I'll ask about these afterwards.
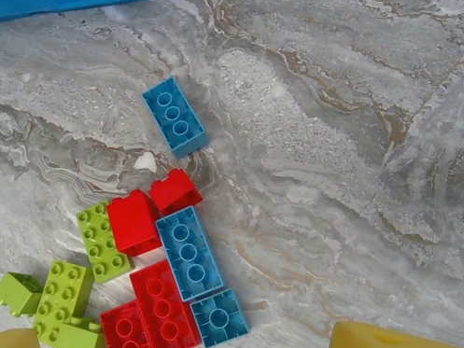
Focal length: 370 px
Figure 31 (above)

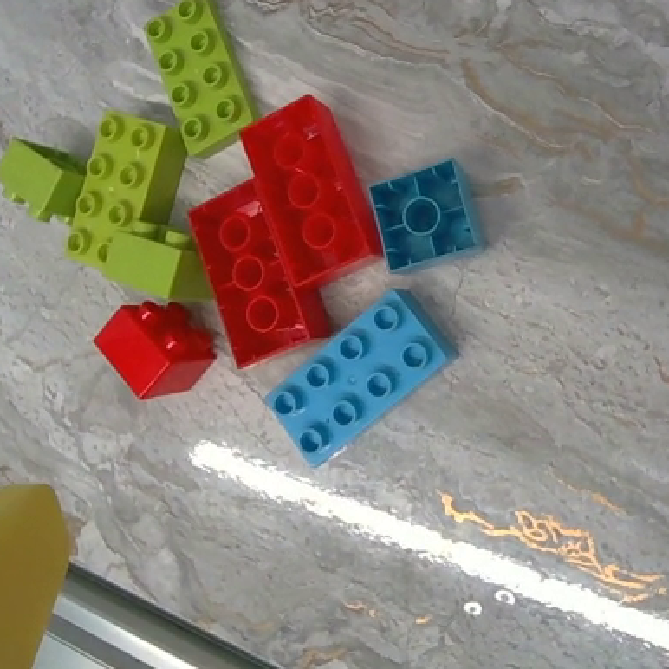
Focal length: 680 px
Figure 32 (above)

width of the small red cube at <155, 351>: 4 cm
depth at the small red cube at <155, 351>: 25 cm
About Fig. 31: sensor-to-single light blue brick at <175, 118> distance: 31 cm
